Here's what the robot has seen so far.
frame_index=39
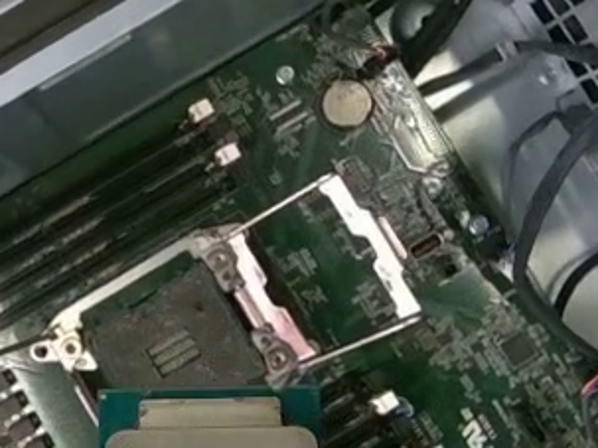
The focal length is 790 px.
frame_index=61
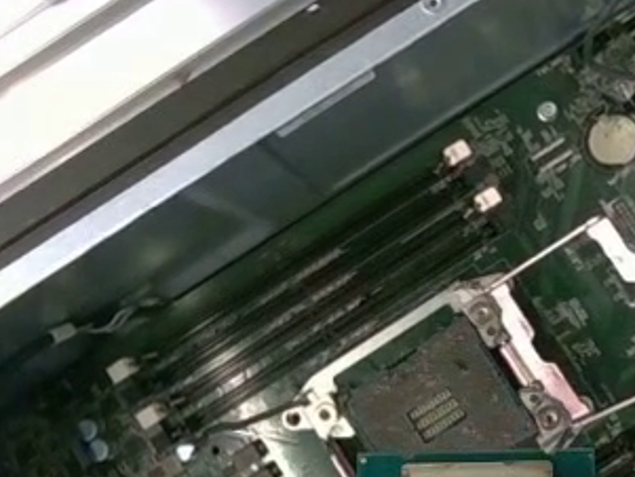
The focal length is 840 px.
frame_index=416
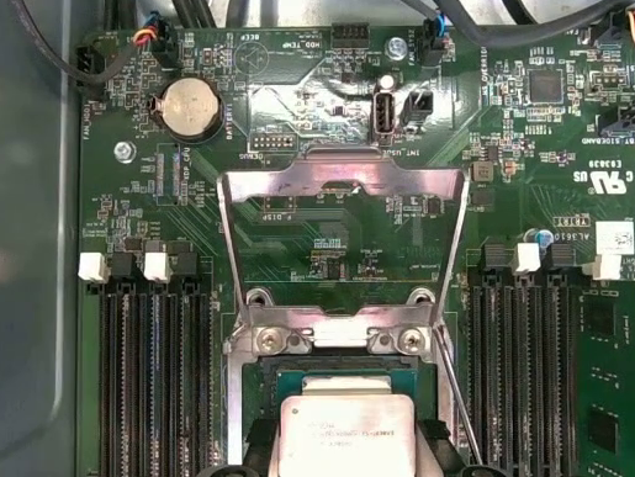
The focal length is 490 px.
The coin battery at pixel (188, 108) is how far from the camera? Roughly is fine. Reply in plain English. The depth is 165 millimetres.
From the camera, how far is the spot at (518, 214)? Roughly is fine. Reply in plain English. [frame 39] The depth is 356 millimetres.
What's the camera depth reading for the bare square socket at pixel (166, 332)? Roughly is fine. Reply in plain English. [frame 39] Looks like 316 millimetres.
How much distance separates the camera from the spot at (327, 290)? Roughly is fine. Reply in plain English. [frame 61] 323 millimetres.
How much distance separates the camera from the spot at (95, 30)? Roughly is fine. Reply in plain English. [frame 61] 372 millimetres or so.
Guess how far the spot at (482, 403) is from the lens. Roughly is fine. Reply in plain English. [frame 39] About 338 millimetres.
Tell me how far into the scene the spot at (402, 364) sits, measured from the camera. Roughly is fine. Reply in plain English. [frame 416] 159 millimetres, roughly.
